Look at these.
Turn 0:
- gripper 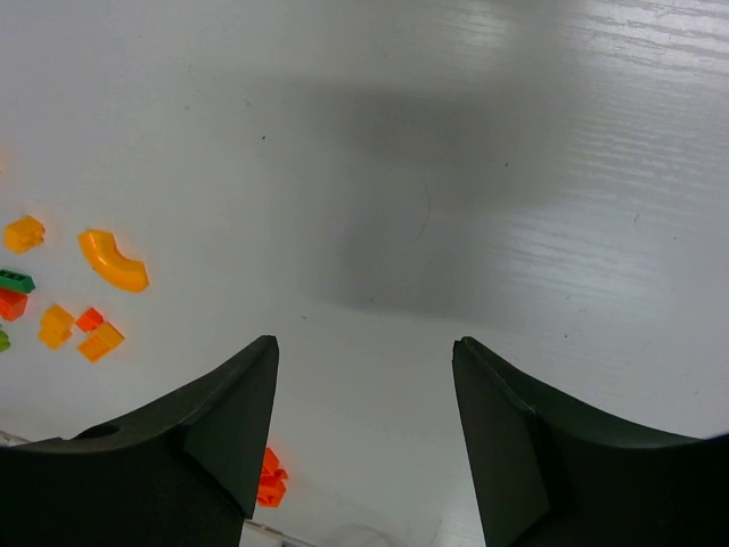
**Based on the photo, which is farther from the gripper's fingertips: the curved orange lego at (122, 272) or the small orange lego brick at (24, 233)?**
The small orange lego brick.

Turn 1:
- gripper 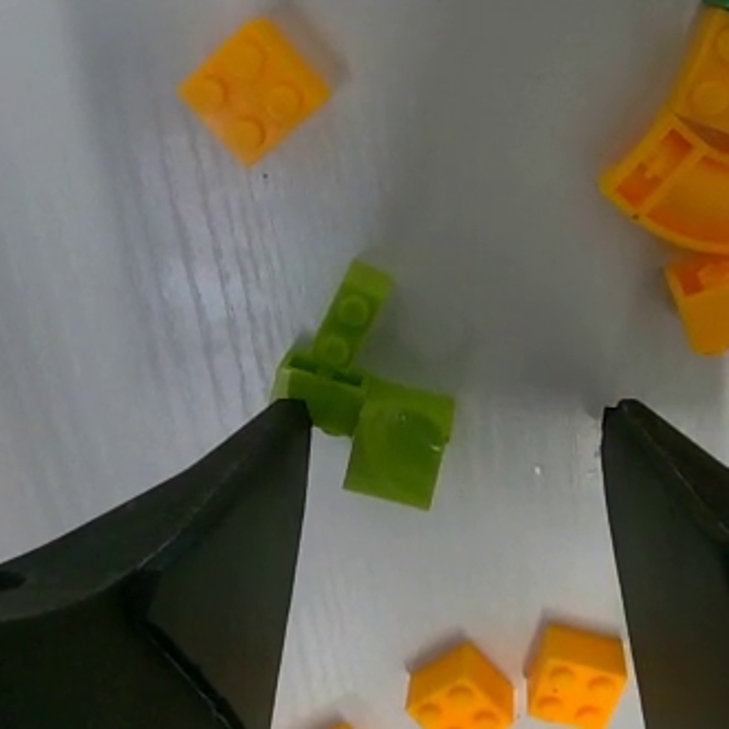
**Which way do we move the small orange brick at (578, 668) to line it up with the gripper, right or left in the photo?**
Left.

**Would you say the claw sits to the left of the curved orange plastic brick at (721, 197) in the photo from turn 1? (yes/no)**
Yes.

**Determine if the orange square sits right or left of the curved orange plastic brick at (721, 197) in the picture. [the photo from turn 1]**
Left.

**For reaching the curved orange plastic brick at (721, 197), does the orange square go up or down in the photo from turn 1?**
Down.

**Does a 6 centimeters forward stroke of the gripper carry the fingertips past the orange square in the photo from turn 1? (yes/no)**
Yes.

